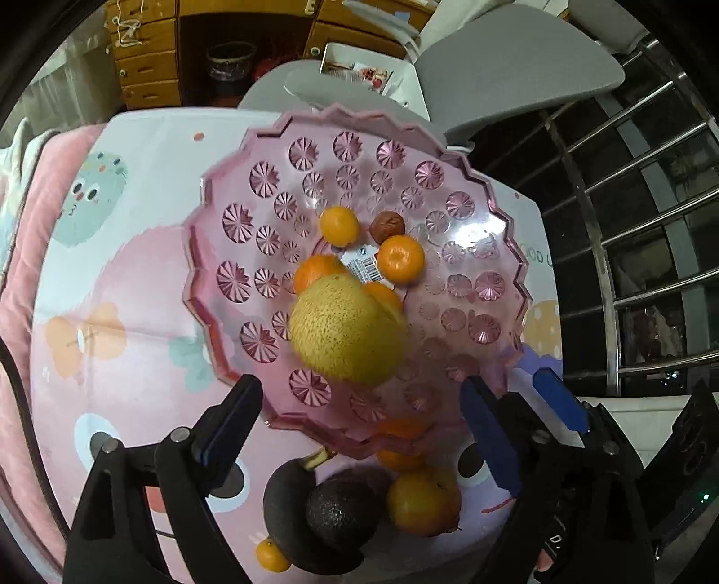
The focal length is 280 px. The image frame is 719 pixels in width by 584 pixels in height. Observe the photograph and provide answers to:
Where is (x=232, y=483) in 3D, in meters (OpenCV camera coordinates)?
(-0.102, 0.146, 0.174)

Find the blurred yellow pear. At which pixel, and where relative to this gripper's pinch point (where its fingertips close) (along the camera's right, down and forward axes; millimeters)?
[348, 330], offset (-5, -21, 20)

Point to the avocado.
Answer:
[339, 512]

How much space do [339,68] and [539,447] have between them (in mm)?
793

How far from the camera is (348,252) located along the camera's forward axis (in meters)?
0.244

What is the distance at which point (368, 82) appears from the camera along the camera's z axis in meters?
0.541

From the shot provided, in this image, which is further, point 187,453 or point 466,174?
point 466,174

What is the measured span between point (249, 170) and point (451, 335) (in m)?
0.214

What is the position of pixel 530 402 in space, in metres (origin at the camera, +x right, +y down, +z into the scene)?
(0.222, 0.125, 0.290)

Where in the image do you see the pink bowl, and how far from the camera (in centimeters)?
(503,216), 23.6 centimeters

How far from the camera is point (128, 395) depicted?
0.525ft

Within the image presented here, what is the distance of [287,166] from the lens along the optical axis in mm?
200

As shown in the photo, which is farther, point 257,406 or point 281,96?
point 281,96

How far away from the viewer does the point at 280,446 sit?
0.196 meters

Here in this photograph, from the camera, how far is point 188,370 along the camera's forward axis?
7.25 inches

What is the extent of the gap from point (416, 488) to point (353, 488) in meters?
0.049

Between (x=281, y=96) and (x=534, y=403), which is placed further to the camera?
(x=281, y=96)

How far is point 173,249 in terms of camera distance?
19.7cm

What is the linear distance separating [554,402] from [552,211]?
0.513 meters

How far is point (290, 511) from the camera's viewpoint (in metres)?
0.158
